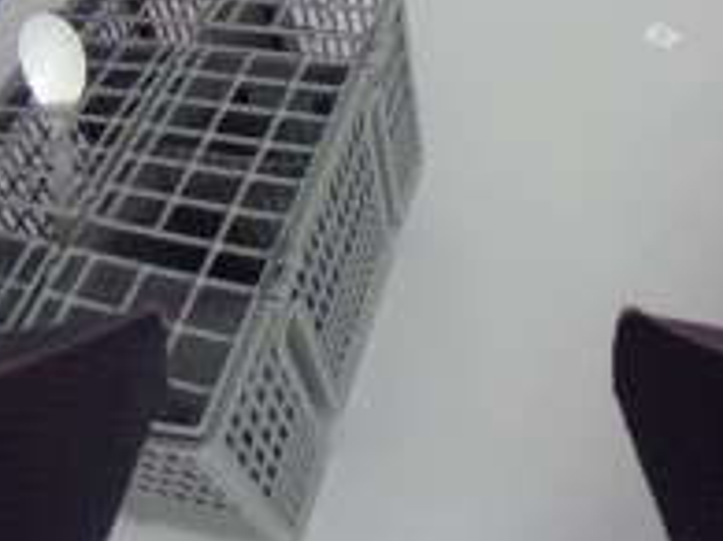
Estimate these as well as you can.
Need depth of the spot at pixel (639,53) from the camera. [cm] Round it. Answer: ~45 centimeters
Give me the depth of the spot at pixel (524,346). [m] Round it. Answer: ~0.36 meters
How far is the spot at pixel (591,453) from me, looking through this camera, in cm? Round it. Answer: ~32 centimeters
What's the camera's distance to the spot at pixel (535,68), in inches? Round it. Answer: ~18 inches
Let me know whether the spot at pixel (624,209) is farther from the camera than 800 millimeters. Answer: no
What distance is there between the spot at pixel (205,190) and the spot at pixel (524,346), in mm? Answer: ~156 millimeters
